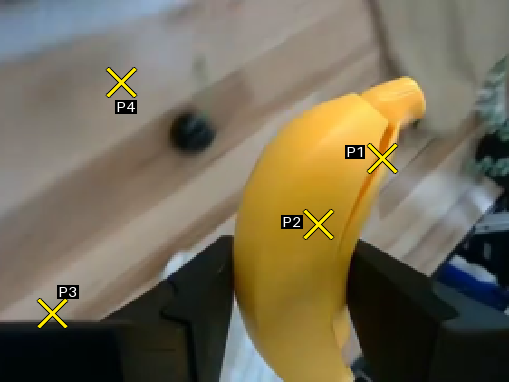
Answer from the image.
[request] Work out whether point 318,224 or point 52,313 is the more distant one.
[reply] point 52,313
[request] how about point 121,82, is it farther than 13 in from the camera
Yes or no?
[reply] no
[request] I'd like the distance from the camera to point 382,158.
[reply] 3.1 in
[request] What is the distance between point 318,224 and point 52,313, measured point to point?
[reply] 7.3 in
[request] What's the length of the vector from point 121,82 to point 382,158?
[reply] 5.7 in
